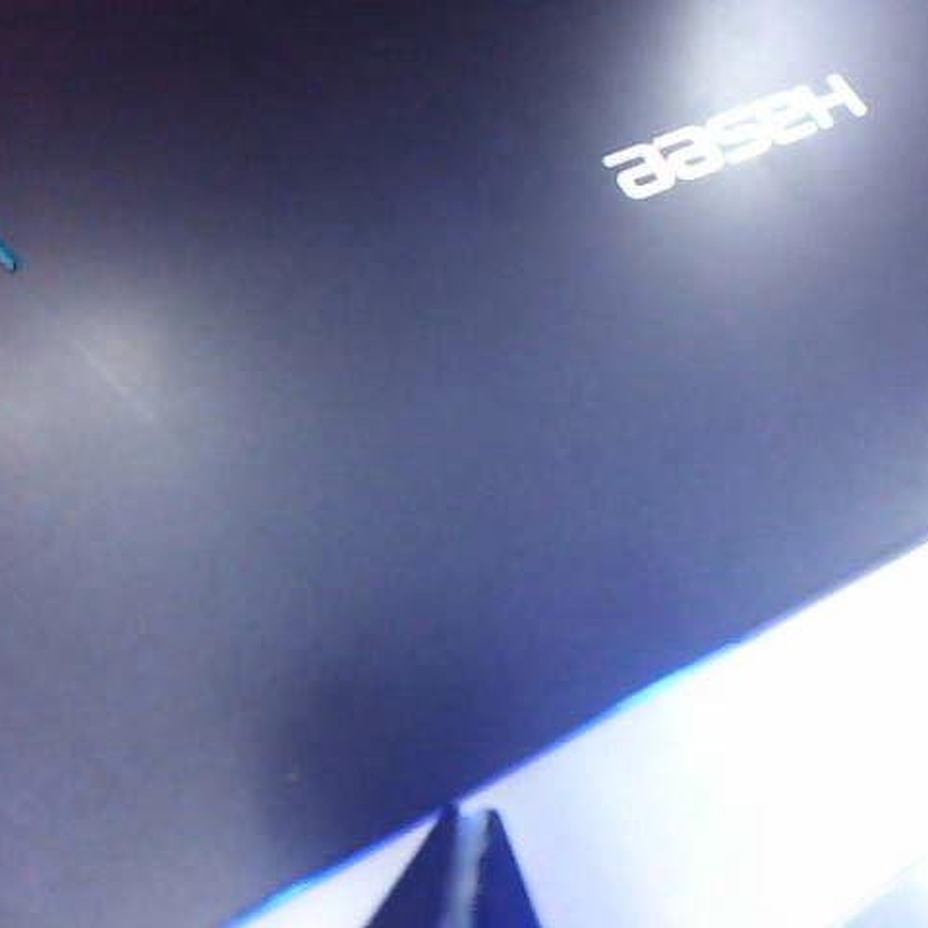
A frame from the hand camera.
Where along the depth axis is the lid at x=406, y=387, counting from the camera?
=> 13.2 cm
L/R offset to the lid at x=406, y=387 from the tips?
=> 1.4 cm left
